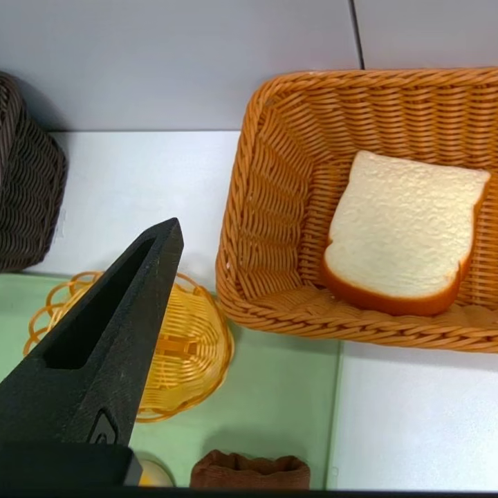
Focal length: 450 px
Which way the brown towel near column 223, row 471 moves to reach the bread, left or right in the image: right.
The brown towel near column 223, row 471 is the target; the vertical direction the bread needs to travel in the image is down.
